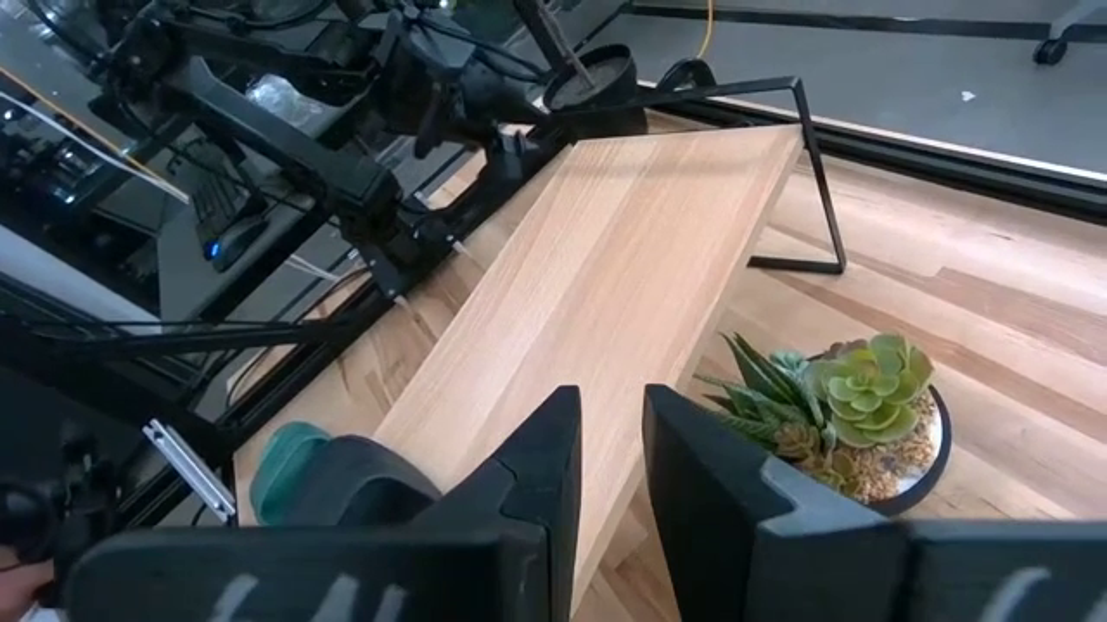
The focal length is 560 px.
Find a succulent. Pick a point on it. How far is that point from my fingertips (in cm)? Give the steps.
Where the fingertips would meet: pixel (618, 409), depth ~ 10.9 cm
Succulent: pixel (867, 379), depth ~ 31.5 cm
Forward = object depth - fingertip depth = 31.5 - 10.9 = 20.6 cm
Right of the fingertips ~ 16.0 cm
Down from the fingertips ~ 1.8 cm
Distance = sqrt(forward**2 + right**2 + down**2) = sqrt(20.6**2 + 16.0**2 + 1.8**2) = 26.1 cm
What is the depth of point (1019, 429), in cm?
33.2
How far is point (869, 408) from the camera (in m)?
0.306
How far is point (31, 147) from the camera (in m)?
2.887
